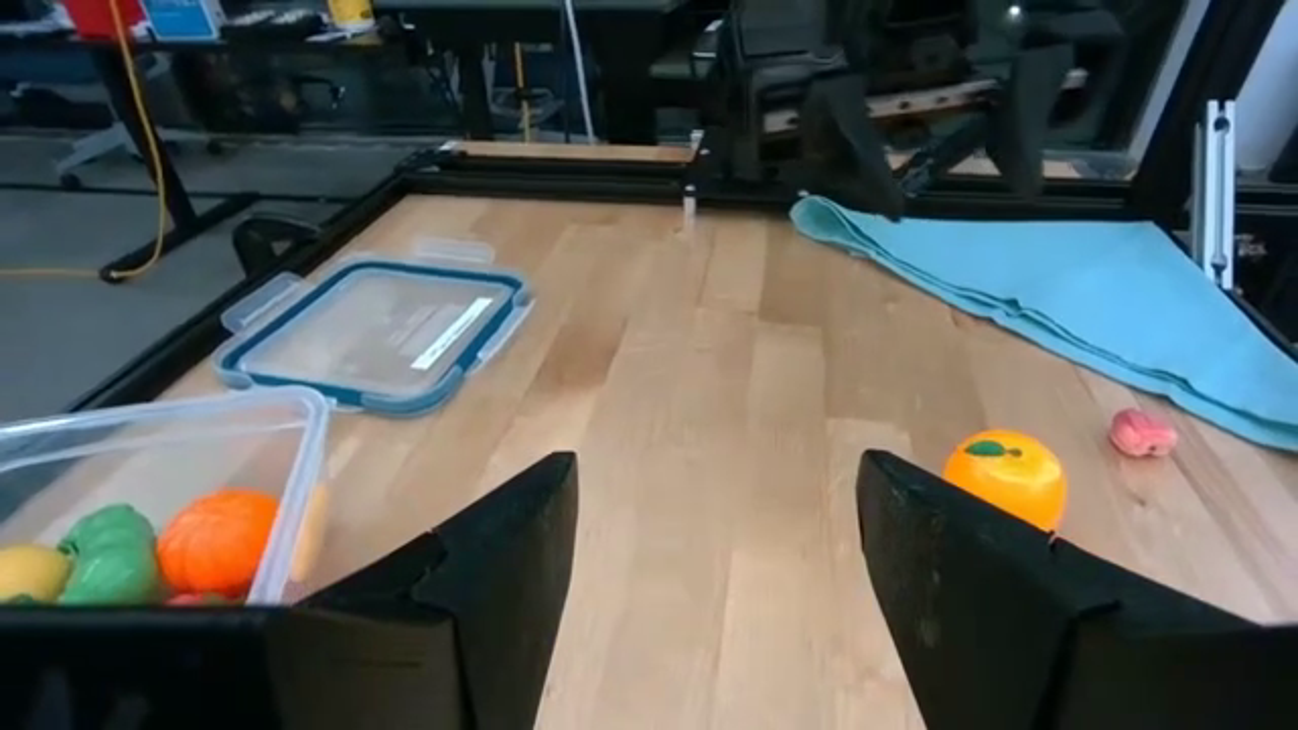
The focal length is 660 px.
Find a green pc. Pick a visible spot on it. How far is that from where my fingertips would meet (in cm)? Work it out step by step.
Where the fingertips would meet: pixel (716, 486), depth ~ 11.0 cm
Green pc: pixel (106, 548), depth ~ 27.3 cm
Ahead = object depth - fingertip depth = 27.3 - 11.0 = 16.3 cm
Right of the fingertips ~ -24.1 cm
Down from the fingertips ~ 5.6 cm
Total distance = sqrt(ahead**2 + right**2 + down**2) = sqrt(16.3**2 + (-24.1)**2 + 5.6**2) = 29.6 cm
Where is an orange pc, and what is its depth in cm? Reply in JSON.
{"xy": [220, 546], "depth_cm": 28.7}
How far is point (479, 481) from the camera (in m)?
0.360
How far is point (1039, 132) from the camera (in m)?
0.321
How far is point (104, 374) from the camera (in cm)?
189.3
